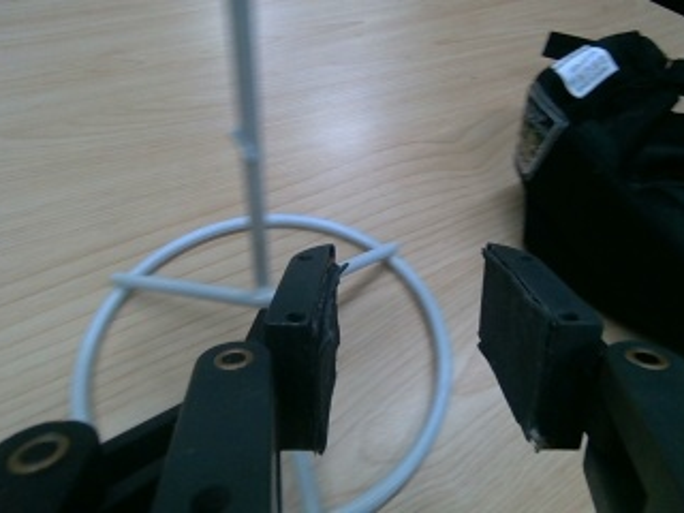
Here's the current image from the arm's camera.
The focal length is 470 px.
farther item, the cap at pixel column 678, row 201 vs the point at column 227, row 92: point at column 227, row 92
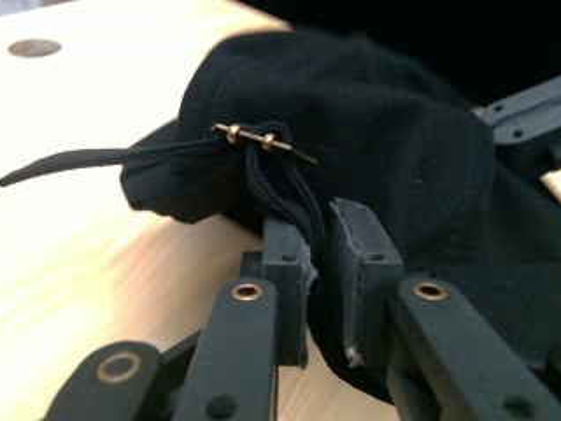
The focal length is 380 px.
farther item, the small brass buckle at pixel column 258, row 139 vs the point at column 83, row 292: point at column 83, row 292
